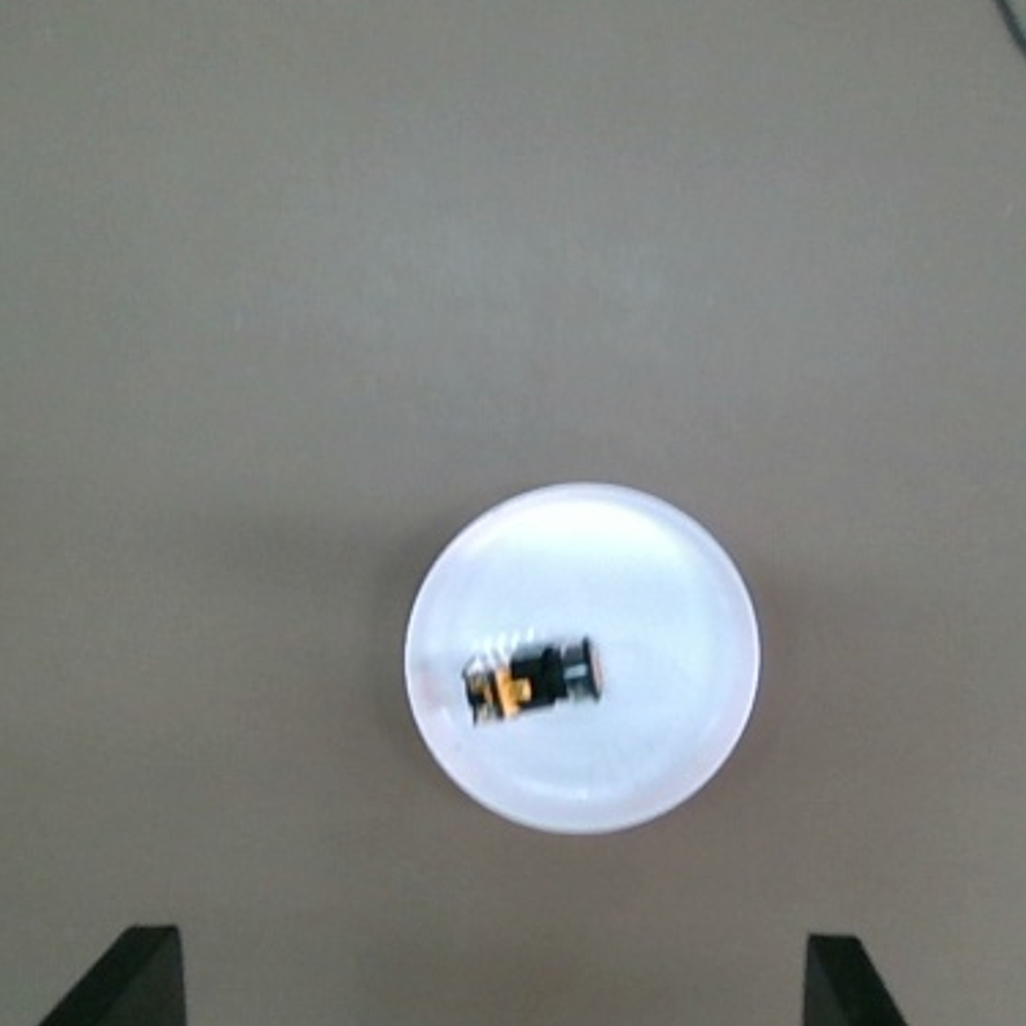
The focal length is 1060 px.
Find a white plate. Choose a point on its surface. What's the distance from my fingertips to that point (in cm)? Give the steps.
Where the fingertips would meet: pixel (503, 961), depth ≈ 16.4 cm
White plate: pixel (606, 564), depth ≈ 56.1 cm
Ahead = object depth - fingertip depth = 56.1 - 16.4 = 39.7 cm
Right of the fingertips ≈ 2.8 cm
Down from the fingertips ≈ -6.6 cm
Straight-line distance = sqrt(ahead^2 + right^2 + down^2) = sqrt(39.7^2 + 2.8^2 + (-6.6)^2) = 40.3 cm
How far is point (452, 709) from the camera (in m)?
0.57
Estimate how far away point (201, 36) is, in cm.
51.6
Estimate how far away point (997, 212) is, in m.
0.54
